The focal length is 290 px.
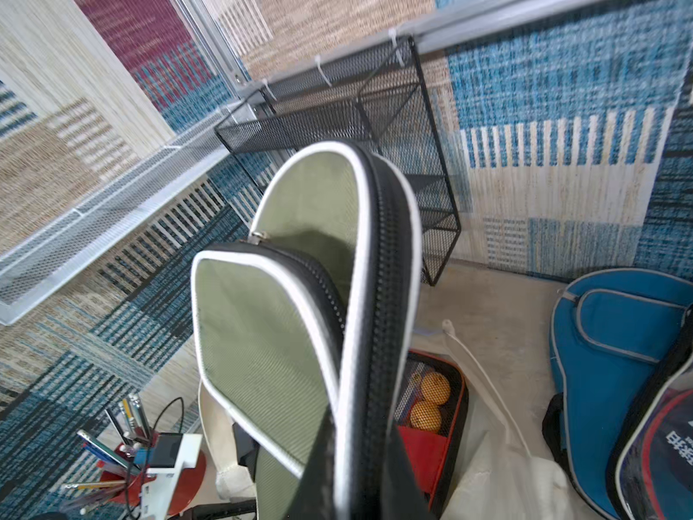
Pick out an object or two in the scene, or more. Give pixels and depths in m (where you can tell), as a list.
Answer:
- blue case (610,342): 0.341 m
- olive-green ping pong set case (268,325)
- red-and-black case (429,433): 0.371 m

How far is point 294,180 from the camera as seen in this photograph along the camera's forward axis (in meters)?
0.143

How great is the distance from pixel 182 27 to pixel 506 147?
585mm

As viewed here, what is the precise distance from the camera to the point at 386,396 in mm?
68

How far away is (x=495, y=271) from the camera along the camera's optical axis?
0.532 m

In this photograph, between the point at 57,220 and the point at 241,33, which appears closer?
the point at 57,220

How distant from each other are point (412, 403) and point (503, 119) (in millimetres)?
375

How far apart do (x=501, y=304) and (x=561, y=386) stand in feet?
0.491

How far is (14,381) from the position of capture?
457mm

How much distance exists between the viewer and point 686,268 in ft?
1.182

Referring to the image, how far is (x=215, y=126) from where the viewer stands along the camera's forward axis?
49.1 centimetres

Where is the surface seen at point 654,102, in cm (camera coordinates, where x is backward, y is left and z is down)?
(-27.9, -30.6, -14.5)

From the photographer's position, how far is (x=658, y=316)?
0.337 m

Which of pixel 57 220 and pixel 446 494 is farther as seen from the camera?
pixel 57 220

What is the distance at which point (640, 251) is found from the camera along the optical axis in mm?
380

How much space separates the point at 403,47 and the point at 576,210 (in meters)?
0.310

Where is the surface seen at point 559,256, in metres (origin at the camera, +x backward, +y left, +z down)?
(-0.458, -0.342, -0.006)

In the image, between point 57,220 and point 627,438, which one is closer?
point 627,438
